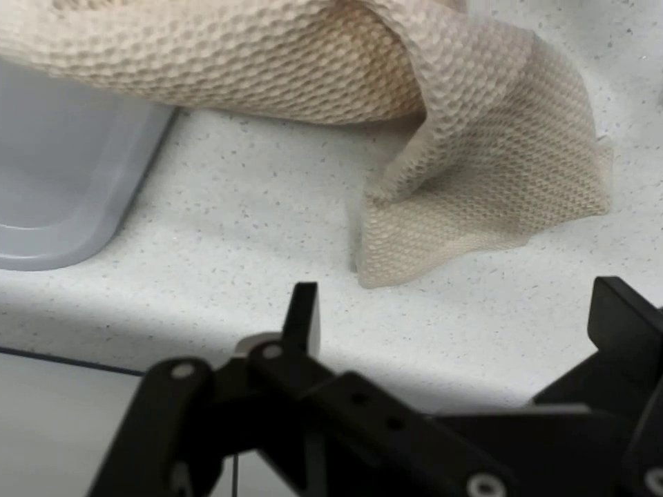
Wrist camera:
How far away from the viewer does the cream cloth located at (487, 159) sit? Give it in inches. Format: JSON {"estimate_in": 9.6}
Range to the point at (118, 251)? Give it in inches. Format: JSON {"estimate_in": 12.5}
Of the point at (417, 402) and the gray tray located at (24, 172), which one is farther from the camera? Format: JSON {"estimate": "point at (417, 402)"}
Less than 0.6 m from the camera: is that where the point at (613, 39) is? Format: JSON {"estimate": true}
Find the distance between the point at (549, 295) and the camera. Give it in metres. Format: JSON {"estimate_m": 0.381}
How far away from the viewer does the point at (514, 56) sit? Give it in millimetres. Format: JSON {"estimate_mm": 193}
